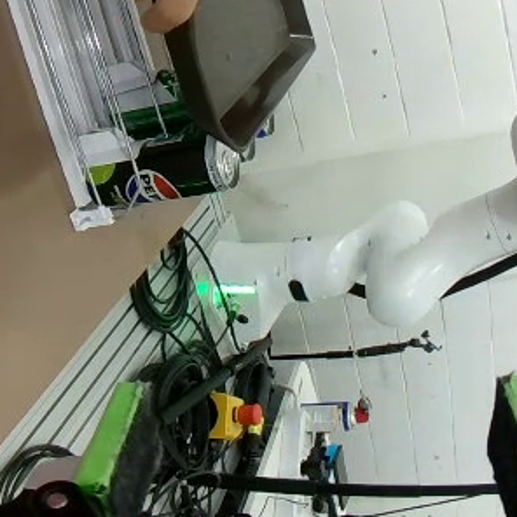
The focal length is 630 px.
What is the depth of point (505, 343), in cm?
218.6
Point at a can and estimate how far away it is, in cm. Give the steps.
Position in the image: (191, 165)
Endpoints: (92, 183), (238, 156)
Span in the image = sqrt((238 - 92)^2 + (183 - 156)^2) = 148 px
Physical span: about 13.6 cm
Depth = focal length * physical span / span in the image = 630 * 13.6 / 148 = 57.9 cm
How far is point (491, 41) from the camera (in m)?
1.808
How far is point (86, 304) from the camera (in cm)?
57.4
